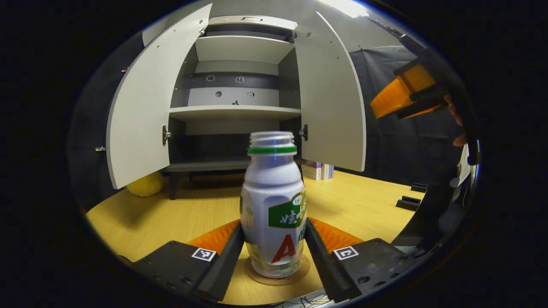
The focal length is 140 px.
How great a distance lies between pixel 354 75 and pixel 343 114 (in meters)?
0.13

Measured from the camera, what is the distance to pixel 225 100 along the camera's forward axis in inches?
25.39

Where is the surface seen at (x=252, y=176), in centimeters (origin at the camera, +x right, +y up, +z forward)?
(-1.5, -1.6, 9.8)

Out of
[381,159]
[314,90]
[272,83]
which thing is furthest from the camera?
[381,159]

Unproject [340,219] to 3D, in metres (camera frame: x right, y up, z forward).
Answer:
(0.171, -0.184, 0.285)

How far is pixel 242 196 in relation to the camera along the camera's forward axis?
4.05 inches

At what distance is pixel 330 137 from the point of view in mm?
358

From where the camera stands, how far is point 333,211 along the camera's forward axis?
13.15 inches

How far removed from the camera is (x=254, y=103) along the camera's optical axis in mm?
701

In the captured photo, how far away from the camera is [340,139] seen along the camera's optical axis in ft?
1.06

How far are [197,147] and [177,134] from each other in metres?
0.16

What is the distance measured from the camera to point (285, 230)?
0.09 m

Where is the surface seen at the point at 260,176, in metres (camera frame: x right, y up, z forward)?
(-0.009, -0.017, 0.094)

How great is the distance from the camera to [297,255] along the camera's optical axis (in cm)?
10.2

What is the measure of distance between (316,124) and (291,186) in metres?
0.37

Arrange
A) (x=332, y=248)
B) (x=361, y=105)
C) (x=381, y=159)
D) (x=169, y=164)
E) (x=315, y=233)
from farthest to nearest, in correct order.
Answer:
(x=381, y=159) → (x=169, y=164) → (x=361, y=105) → (x=315, y=233) → (x=332, y=248)

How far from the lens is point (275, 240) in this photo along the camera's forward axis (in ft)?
0.30

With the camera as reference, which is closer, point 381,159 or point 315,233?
point 315,233

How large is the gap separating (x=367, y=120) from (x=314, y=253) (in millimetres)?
1202

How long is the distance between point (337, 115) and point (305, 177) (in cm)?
42.1

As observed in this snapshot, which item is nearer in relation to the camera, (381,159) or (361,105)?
(361,105)

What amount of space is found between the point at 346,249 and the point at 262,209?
70 millimetres

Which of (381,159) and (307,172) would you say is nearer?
(307,172)
